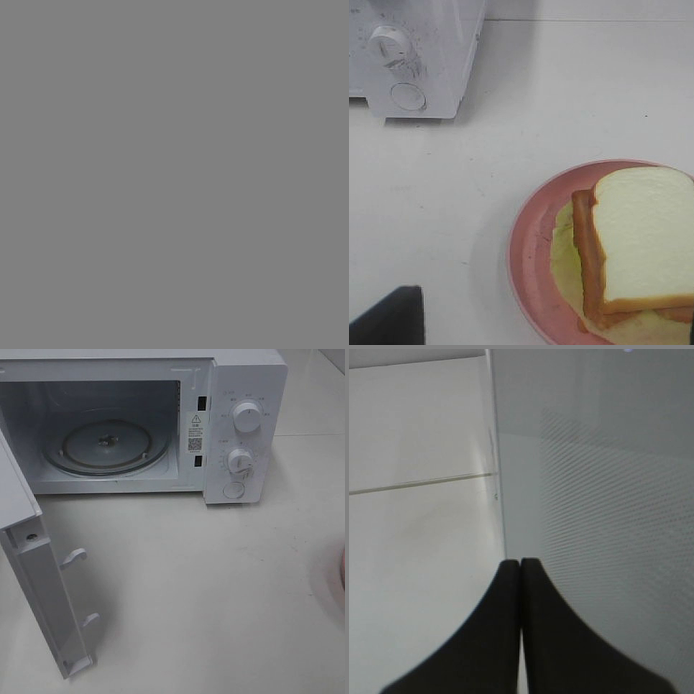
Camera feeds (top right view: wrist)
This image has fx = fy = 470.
[request] Distance the end effector must still advance to come level with the sandwich at (652,248)? Roughly is fine.
[reply] 0.22 meters forward.
[request] gripper pushed 0.6 meters where it points... still short of the round pink plate at (531,272)?
[reply] Nope.
[request] Give the horizontal offset in the image from the fingertips to the sandwich at (652,248). Roughly is fine.
[reply] Roughly 0.08 meters right for the sandwich at (652,248).
[request] is the round pink plate at (531,272) on the gripper's right side
[reply] Nope.
